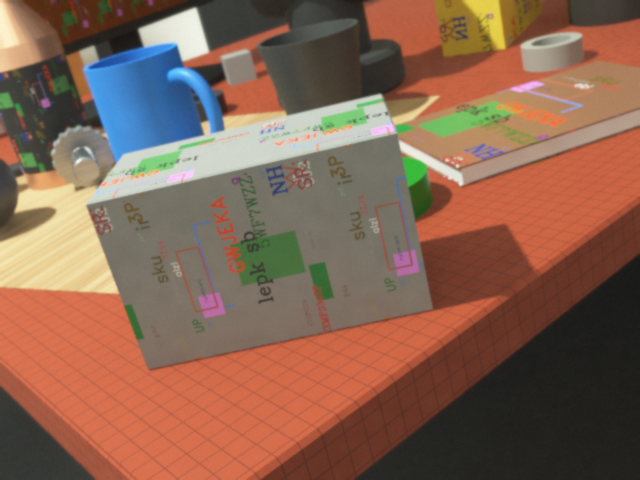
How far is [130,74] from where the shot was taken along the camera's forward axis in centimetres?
51.8

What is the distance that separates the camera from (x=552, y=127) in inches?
18.37

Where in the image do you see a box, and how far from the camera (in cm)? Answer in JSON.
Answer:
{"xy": [263, 233], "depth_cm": 31.2}

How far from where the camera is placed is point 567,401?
59.24 inches

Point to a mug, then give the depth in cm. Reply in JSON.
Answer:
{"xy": [150, 99], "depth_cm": 52.7}

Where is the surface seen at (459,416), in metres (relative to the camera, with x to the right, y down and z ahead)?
(0.275, 0.348, 1.540)

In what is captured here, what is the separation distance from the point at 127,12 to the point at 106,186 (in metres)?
0.663

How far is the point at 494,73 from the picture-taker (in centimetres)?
66.9

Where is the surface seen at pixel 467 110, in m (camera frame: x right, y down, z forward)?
(0.102, -0.090, 0.541)

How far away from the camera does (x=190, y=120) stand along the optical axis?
21.65 inches

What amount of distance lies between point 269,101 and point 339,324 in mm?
485

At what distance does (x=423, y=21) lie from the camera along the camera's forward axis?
100.1 centimetres

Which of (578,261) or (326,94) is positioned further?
(326,94)

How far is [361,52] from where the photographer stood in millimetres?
695

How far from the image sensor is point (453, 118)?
0.532 metres

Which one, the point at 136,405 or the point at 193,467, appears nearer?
the point at 193,467

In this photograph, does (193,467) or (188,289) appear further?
(188,289)

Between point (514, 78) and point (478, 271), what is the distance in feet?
1.102

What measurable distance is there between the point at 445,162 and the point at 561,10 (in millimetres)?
487
